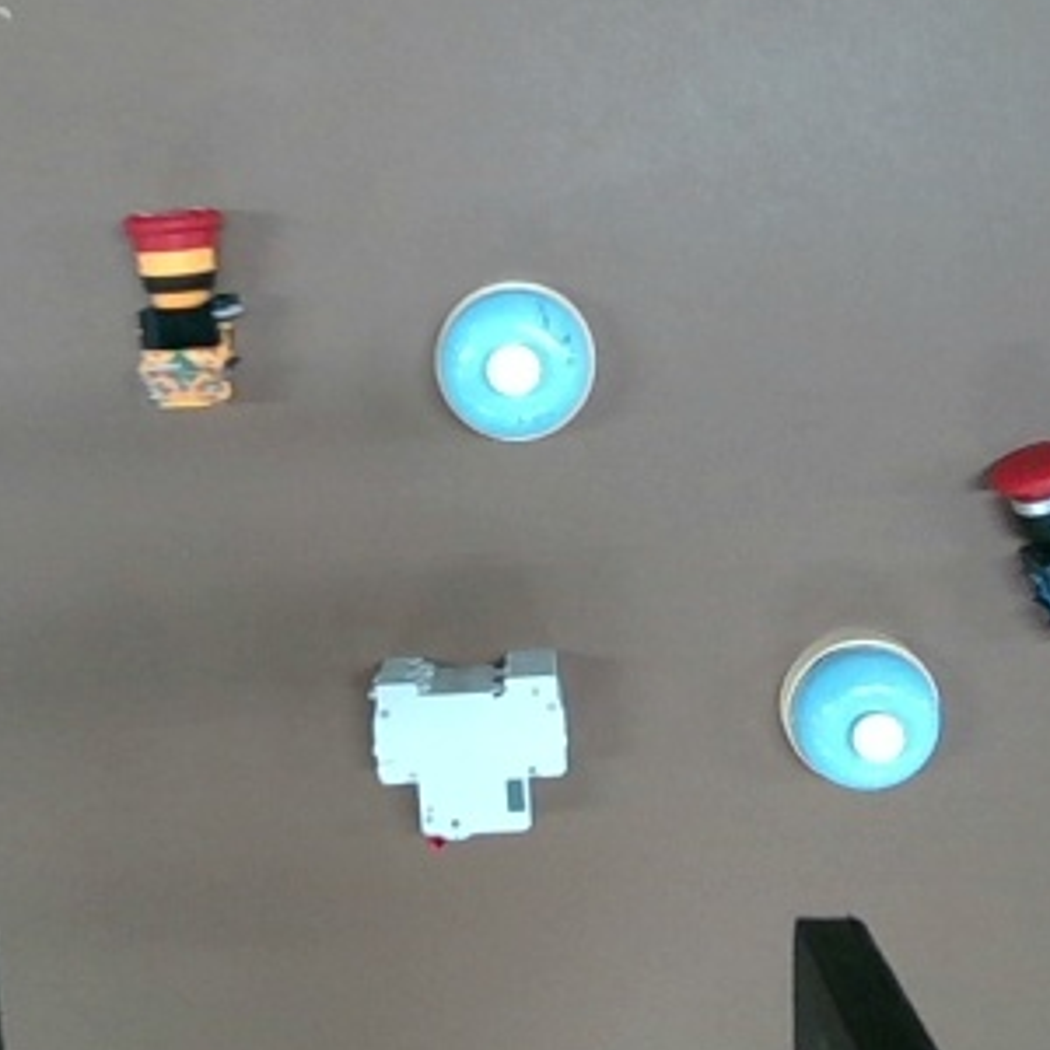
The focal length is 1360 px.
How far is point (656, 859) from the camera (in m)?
0.588
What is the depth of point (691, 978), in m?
0.598
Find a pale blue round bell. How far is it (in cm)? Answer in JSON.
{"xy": [519, 341], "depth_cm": 51.2}
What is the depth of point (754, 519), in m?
0.560
